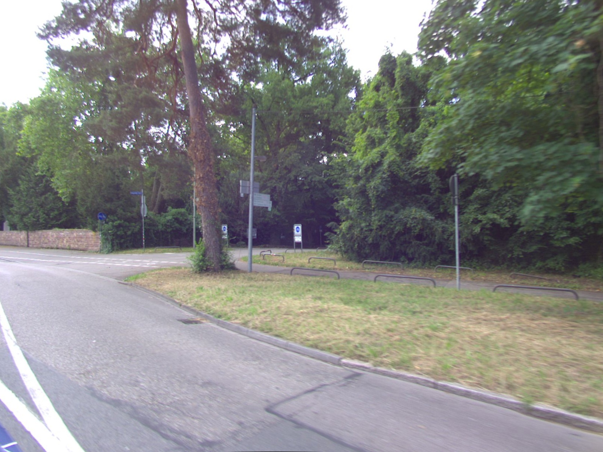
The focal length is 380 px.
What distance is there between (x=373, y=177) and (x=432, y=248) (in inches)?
175

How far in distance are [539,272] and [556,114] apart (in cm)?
1103

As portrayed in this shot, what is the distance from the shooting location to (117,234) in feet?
84.8

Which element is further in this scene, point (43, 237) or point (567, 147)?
point (43, 237)

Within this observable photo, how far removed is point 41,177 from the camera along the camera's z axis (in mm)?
35347

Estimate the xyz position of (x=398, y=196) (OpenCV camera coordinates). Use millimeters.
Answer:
(4870, -1462, 19254)

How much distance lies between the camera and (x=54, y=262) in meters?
22.1

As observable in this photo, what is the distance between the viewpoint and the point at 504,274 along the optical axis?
51.1 ft

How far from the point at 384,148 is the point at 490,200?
233 inches

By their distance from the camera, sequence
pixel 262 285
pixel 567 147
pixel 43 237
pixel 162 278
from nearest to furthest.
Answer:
pixel 567 147 → pixel 262 285 → pixel 162 278 → pixel 43 237

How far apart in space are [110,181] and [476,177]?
2342 cm

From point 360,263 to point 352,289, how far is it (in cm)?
918

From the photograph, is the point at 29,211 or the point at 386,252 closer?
the point at 386,252

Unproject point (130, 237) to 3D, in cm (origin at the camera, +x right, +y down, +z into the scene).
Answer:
(-1253, 85, 2683)

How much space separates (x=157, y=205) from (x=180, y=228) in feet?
68.8

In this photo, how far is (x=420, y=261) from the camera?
1769cm

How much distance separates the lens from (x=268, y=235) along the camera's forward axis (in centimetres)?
3708

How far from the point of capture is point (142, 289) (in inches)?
446

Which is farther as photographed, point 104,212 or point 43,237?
point 43,237

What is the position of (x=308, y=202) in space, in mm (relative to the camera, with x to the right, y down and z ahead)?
(680, -2284, 37734)

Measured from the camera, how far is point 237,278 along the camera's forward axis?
13135 millimetres

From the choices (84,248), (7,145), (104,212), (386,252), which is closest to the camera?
(386,252)

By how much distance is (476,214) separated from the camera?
16.1 m
